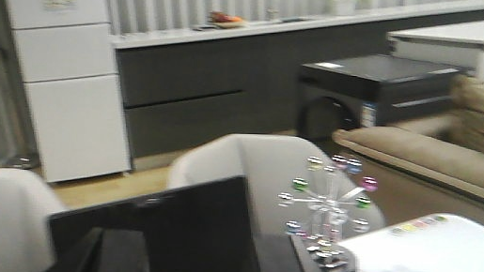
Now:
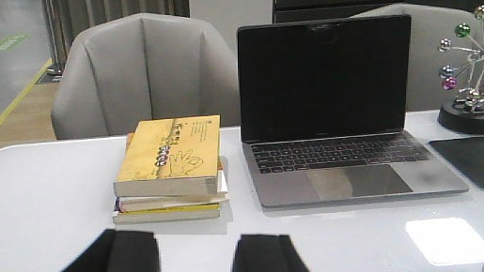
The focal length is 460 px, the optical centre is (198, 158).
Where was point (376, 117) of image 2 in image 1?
out of view
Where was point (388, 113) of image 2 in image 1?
out of view
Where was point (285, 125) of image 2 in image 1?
out of view
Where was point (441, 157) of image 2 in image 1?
out of view
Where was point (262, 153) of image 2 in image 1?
out of view
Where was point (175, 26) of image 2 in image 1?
out of view
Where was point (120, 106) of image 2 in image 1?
out of view
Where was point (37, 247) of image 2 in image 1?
out of view
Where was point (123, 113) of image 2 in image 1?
out of view
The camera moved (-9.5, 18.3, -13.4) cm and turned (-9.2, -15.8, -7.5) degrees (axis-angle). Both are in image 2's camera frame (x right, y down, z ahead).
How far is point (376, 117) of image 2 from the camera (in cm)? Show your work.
Same point in image 1: out of view, so can't triangulate
Depth ≈ 83.9 cm
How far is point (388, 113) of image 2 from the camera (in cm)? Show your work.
Same point in image 1: out of view, so can't triangulate
Depth ≈ 83.7 cm
